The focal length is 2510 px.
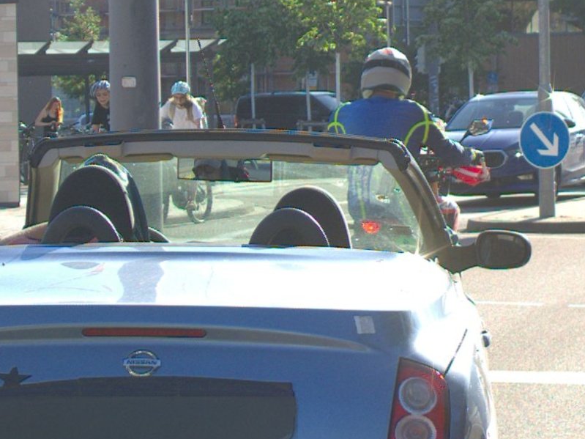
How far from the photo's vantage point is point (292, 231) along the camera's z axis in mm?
7009

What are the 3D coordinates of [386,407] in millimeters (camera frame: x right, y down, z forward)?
(216, 430, 5835)

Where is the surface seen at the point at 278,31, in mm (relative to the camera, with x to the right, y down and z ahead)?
(-405, -5327, 71781)

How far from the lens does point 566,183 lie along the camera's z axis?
105ft

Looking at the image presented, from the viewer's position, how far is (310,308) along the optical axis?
19.7ft

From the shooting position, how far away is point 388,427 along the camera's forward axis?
5793 mm

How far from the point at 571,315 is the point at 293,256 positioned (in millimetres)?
10519

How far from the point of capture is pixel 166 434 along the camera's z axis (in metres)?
5.85

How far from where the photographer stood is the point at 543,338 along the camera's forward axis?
616 inches

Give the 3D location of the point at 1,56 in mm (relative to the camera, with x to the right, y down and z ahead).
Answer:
(-4038, -2234, 34657)

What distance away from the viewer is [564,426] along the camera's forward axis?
11687 mm

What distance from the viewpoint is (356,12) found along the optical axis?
5409 centimetres

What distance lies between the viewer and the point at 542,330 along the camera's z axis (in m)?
16.2
